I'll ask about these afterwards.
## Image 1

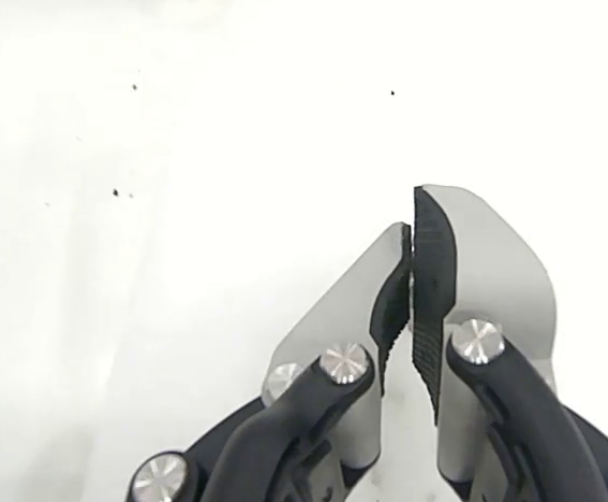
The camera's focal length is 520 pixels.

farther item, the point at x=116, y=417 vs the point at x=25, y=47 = The point at x=25, y=47
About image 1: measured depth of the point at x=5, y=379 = 17 centimeters
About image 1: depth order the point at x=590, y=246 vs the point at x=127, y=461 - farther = The point at x=590, y=246
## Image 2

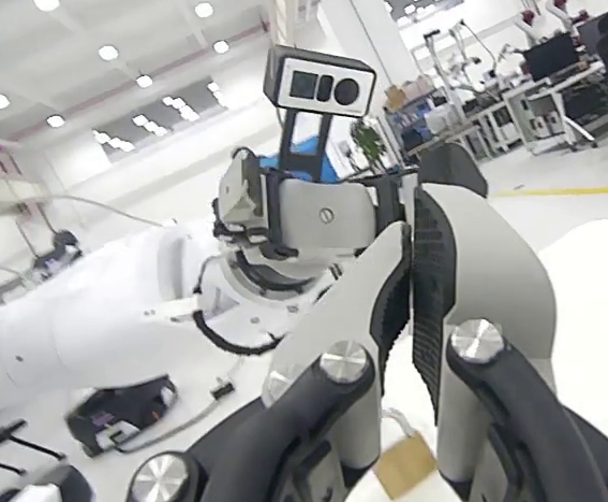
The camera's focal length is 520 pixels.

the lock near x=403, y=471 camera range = 38 centimeters
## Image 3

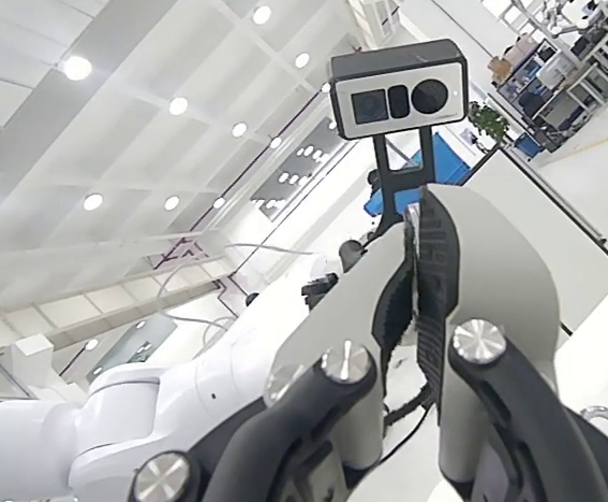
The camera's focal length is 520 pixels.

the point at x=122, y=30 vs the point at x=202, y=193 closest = The point at x=122, y=30
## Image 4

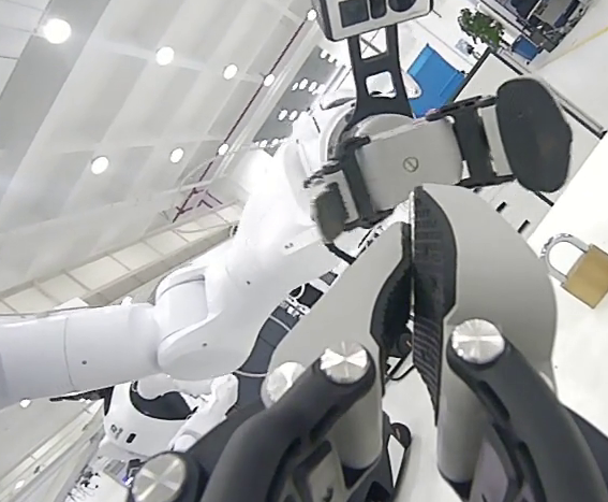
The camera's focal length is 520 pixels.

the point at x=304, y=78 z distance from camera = 671 centimeters
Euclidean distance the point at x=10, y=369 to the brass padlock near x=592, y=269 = 55 centimeters
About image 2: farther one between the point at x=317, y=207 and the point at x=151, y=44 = The point at x=151, y=44
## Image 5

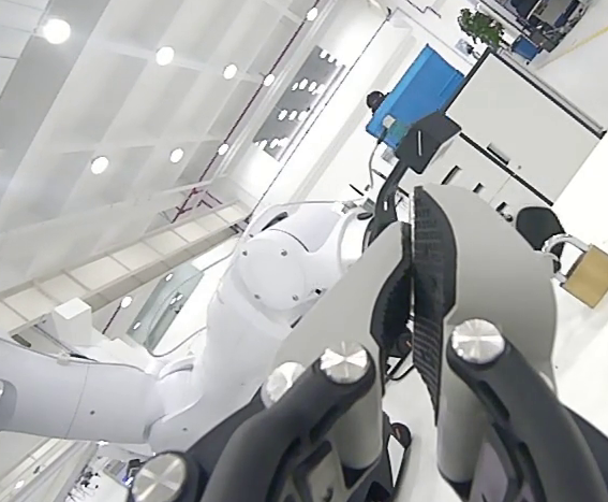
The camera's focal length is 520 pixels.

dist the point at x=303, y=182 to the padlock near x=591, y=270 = 647 centimeters
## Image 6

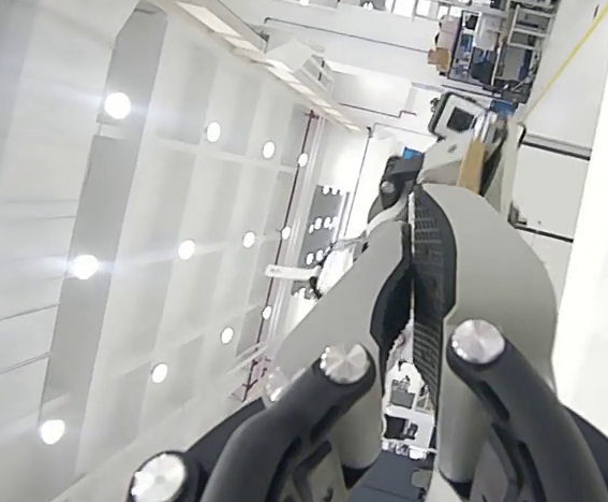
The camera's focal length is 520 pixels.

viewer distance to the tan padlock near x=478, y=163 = 23 centimeters
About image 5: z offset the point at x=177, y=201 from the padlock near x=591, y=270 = 691 centimeters
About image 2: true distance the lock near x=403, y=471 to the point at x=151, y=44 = 681 centimeters
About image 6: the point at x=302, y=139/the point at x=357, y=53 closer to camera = The point at x=357, y=53
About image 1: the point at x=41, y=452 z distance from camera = 16 centimeters
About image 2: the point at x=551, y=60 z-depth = 463 centimeters
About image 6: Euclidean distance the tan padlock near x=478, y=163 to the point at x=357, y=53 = 578 centimeters
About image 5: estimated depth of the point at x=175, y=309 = 736 centimeters
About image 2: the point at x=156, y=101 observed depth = 693 centimeters
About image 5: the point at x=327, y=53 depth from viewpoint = 663 centimeters
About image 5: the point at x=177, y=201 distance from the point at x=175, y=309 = 149 centimeters
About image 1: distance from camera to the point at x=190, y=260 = 19 centimeters
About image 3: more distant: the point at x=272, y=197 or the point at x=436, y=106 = The point at x=272, y=197
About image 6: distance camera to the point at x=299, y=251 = 706 centimeters
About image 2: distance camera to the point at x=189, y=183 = 682 centimeters
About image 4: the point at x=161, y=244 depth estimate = 734 centimeters
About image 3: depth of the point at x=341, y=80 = 24 centimeters
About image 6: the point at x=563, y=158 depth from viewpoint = 203 centimeters
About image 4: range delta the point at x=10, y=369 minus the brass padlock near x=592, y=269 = 16 centimeters
